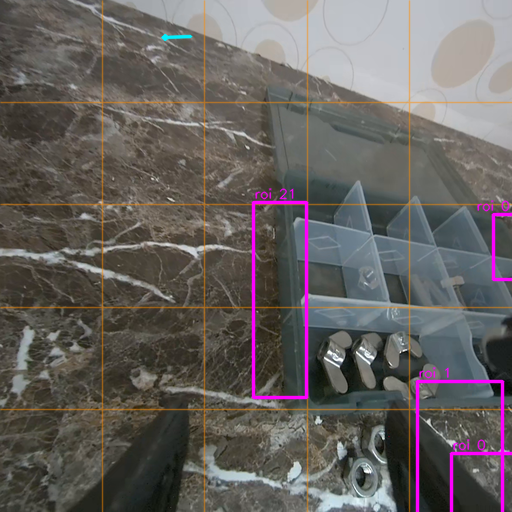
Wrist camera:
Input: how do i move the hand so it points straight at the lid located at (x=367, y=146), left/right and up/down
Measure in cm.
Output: right 12.9 / up 2.8
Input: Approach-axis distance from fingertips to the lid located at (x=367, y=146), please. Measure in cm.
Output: 39.9
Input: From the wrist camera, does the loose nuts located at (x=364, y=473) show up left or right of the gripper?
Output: right
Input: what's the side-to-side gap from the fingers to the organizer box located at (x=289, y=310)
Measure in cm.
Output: right 0.4
